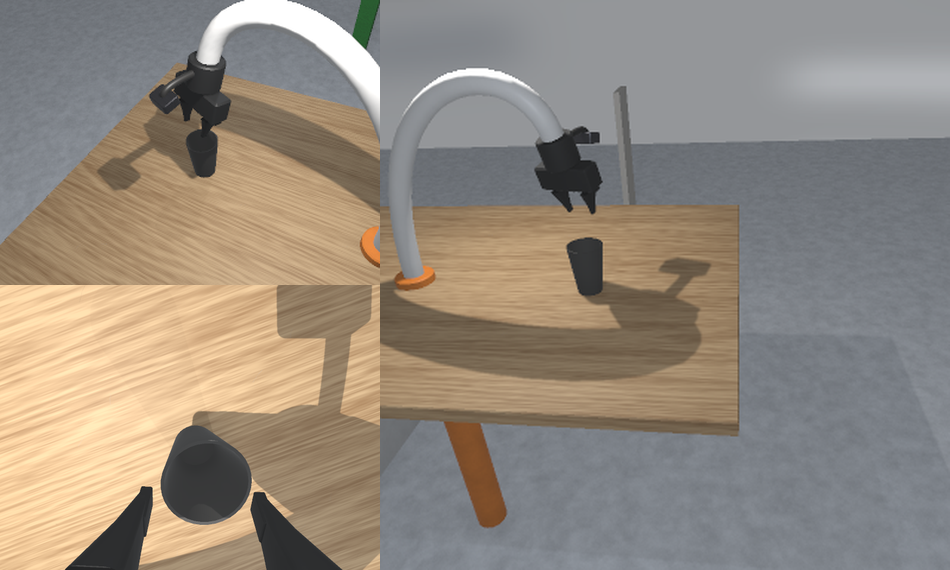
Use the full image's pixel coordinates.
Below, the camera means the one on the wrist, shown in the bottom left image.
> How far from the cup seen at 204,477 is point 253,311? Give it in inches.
8.0 inches
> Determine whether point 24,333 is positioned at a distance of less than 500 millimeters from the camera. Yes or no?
yes
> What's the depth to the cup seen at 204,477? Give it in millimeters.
286 millimeters
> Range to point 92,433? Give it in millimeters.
304 millimeters
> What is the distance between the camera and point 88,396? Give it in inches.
11.5 inches
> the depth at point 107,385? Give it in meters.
0.292 meters
